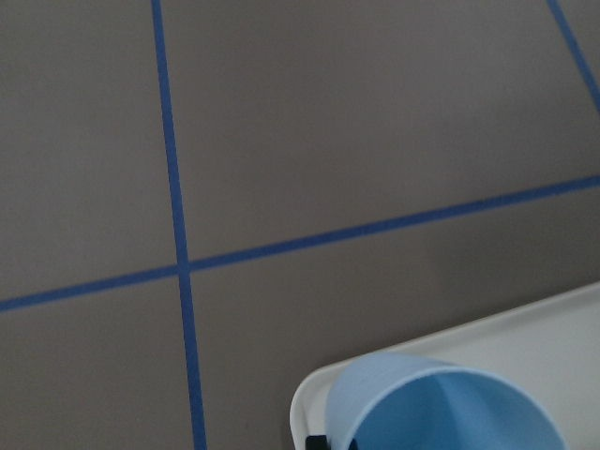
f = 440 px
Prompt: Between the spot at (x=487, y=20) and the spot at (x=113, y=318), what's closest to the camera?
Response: The spot at (x=113, y=318), it seems.

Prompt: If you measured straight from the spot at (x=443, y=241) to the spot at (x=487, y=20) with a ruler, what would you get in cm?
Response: Roughly 22.7 centimeters in a straight line.

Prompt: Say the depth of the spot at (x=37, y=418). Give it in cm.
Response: The spot at (x=37, y=418) sits about 33.7 centimeters away.

